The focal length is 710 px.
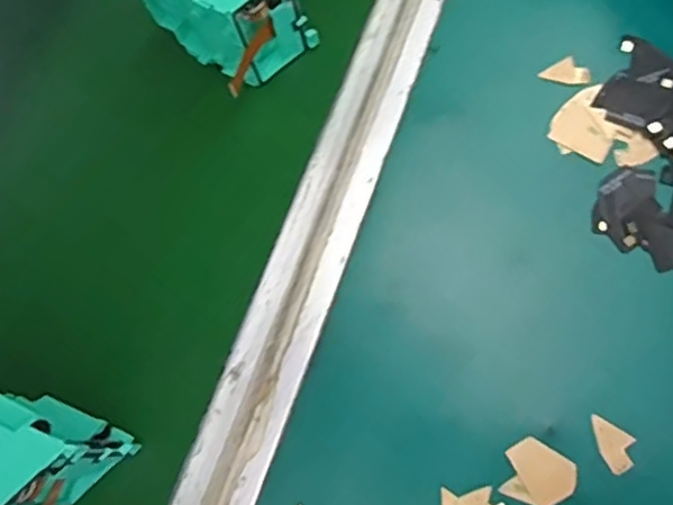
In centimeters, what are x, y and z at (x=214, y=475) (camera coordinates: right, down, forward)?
(-5.6, 10.3, 34.5)

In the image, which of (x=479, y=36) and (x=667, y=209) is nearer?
(x=667, y=209)

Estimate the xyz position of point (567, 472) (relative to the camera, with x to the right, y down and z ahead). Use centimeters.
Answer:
(10.5, 9.9, 32.8)

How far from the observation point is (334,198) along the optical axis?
0.373m

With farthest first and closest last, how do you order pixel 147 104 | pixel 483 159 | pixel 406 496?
pixel 147 104 > pixel 483 159 > pixel 406 496

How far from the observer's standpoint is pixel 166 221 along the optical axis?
1.470 feet

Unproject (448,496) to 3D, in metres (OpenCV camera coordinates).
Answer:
(0.051, 0.110, 0.332)

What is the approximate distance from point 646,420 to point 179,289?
0.271m

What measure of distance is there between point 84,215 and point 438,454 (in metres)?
0.243

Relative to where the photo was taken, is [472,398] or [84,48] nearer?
[472,398]

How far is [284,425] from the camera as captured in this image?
34.9 centimetres

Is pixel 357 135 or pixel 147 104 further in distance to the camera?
pixel 147 104

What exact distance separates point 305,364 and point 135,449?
0.088 metres

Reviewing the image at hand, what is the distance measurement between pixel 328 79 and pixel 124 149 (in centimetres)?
14.1

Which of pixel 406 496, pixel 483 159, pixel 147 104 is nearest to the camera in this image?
pixel 406 496

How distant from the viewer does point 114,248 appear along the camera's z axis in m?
0.431

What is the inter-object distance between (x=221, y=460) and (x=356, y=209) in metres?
0.137

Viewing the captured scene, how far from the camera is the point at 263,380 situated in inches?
13.95

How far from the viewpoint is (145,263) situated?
1.437ft

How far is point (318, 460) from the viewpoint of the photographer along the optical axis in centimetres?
34.2

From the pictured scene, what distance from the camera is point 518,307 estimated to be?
350mm

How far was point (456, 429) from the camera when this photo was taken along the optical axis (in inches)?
13.38

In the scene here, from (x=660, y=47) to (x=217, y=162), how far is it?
27.5cm
